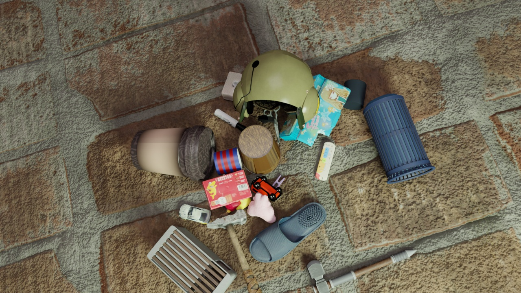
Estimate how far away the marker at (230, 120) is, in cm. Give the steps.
Edges: (214, 111), (244, 129)
Physical size across the view ≈ 11.7 cm
Size in pixels = √((244 − 214)² + (129 − 111)²) = 35 px
Focal length ≈ 370 px
Depth = focal length × physical size ÷ size in pixels = 370 × 11.7 ÷ 35 = 123.7 cm
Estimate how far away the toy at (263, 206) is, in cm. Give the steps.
Edges: (247, 208), (276, 219)
Physical size across the view ≈ 9.3 cm
Size in pixels = √((276 − 247)² + (219 − 208)²) = 31 px
Depth = focal length × physical size ÷ size in pixels = 370 × 9.3 ÷ 31 = 111.0 cm
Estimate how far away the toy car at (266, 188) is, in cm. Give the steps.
Edges: (252, 181), (281, 195)
Physical size across the view ≈ 10.2 cm
Size in pixels = √((281 − 252)² + (195 − 181)²) = 32 px
Depth = focal length × physical size ÷ size in pixels = 370 × 10.2 ÷ 32 = 117.9 cm
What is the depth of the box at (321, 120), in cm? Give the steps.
Edges: (320, 74), (287, 140)
Physical size across the view ≈ 23.4 cm
Size in pixels = √((320 − 287)² + (140 − 74)²) = 74 px
Depth = focal length × physical size ÷ size in pixels = 370 × 23.4 ÷ 74 = 117.0 cm
